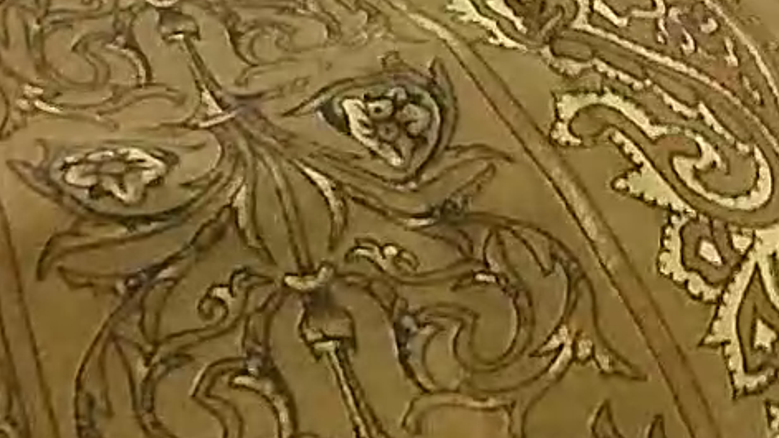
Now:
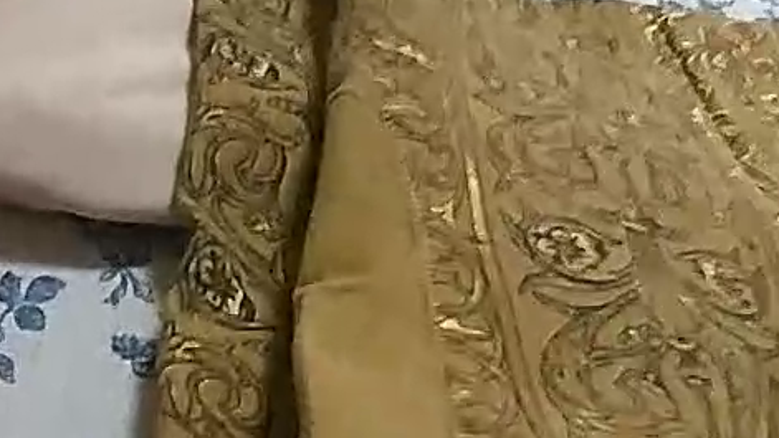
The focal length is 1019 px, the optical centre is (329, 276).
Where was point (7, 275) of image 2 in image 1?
out of view
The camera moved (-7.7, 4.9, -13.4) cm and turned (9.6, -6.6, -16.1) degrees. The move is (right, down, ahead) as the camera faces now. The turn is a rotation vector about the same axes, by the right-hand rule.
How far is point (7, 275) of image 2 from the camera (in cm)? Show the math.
In image 1: out of view, so can't triangulate
Estimated depth ≈ 23.6 cm
